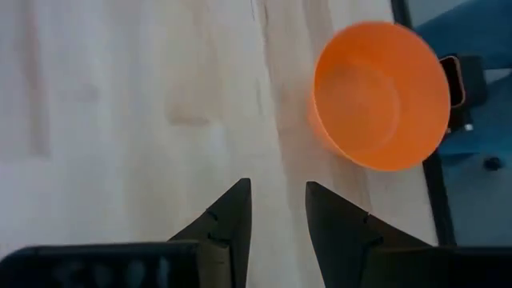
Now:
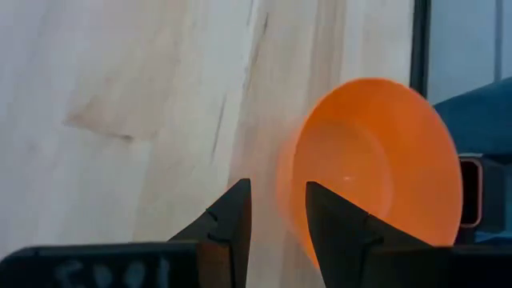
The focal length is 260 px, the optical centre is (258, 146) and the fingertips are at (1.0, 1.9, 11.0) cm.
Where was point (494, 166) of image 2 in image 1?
[470, 55]
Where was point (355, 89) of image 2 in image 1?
[347, 35]
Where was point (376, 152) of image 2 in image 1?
[380, 79]
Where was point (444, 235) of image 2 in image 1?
[438, 130]
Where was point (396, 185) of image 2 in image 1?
[402, 98]
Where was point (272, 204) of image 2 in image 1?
[312, 138]
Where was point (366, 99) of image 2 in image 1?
[360, 40]
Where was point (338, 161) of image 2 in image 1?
[352, 93]
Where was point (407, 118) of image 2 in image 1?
[397, 46]
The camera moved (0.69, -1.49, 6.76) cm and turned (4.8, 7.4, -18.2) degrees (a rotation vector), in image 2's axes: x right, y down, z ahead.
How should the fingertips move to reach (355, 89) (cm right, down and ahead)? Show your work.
Same point in image 1: (347, 35)
Lens distortion: small
Corrected for the turn = (347, 35) rotated by (-4.8, -7.4, 18.2) degrees = (334, 89)
Disparity in x = 334 - 355 = -21 px
Pixels from centre = 334 - 258 = 76 px
Depth = (focal length * move right - pixels from centre * move ahead) / disparity = (260 * 0.69 - 76 * 6.76) / (-21) = (179.4 - 513.76) / (-21) = -334.36 / (-21) = 15.9 cm
Right of the camera = (x - centre x) * depth / focal length = (355 - 258) * 15.9 / 260 = 5.9 cm
Down from the camera = (y - centre y) * depth / focal length = (89 - 146) * 15.9 / 260 = -3.5 cm
Offset = (right, down, depth) - fingertips = (5.9, -3.5, 15.9) - (1.0, 1.9, 11.0) = (4.9, -5.4, 4.9) cm
Between the fingers? no
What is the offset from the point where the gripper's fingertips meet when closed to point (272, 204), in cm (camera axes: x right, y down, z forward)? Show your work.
Same point in image 1: (312, 138)
Lens distortion: small
Corrected for the turn = (312, 138) rotated by (-4.8, -7.4, 18.2) degrees = (275, 171)
Disparity in y = 171 - 204 = -33 px
Pixels from centre = 171 - 146 = 25 px
Depth = (focal length * move down - pixels from centre * move ahead) / disparity = (260 * (-1.49) - 25 * 6.76) / (-33) = (-387.4 - 169) / (-33) = -556.4 / (-33) = 16.9 cm
Right of the camera = (x - centre x) * depth / focal length = (272 - 258) * 16.9 / 260 = 0.9 cm
Down from the camera = (y - centre y) * depth / focal length = (204 - 146) * 16.9 / 260 = 3.8 cm
Offset = (right, down, depth) - fingertips = (0.9, 3.8, 16.9) - (1.0, 1.9, 11.0) = (-0.1, 1.9, 5.9) cm
Between the fingers? no
